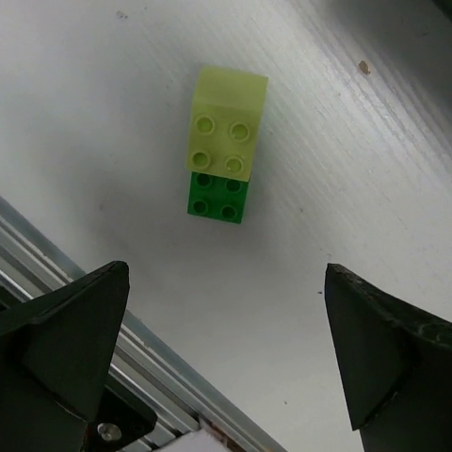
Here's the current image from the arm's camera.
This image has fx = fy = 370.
### Quick check: is the lime brick at (226, 121) more than 0.7 inches wide?
Yes.

### For reaching the lime brick at (226, 121), does the dark green brick at (217, 196) go up or down in the picture?
Up.

